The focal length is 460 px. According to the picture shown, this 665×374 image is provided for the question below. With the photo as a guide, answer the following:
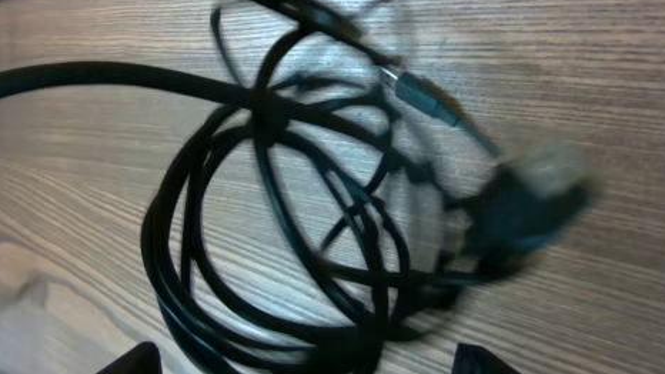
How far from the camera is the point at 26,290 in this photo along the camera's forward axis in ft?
1.649

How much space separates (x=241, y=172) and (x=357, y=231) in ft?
0.313

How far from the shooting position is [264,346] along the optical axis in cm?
31.5

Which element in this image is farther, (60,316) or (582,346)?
(60,316)

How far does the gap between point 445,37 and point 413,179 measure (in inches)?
2.88

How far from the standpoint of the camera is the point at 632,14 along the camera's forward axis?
7.65 inches

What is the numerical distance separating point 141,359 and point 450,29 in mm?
210

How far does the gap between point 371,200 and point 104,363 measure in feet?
1.087

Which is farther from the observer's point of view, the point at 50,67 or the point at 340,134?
the point at 50,67

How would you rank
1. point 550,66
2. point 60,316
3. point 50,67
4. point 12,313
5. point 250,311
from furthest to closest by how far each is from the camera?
point 12,313 > point 60,316 > point 50,67 > point 250,311 > point 550,66

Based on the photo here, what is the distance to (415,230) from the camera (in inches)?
9.89

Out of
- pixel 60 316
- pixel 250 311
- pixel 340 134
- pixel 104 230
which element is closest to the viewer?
pixel 340 134

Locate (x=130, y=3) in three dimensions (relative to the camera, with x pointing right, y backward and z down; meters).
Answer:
(-0.162, -0.365, -0.147)

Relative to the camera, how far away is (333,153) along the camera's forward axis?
0.275 m

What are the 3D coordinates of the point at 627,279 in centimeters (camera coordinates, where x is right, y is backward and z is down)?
(12.6, -20.2, 4.0)

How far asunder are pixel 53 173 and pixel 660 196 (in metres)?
0.485

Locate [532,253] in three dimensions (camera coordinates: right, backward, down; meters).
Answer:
(0.094, -0.221, 0.031)

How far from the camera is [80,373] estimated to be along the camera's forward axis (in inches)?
17.84

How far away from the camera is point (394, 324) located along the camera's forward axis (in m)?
0.262

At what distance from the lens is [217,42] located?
31.7cm

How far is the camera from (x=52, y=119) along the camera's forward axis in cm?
44.2

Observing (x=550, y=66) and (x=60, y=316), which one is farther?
(x=60, y=316)

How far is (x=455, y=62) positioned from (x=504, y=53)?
0.023 m
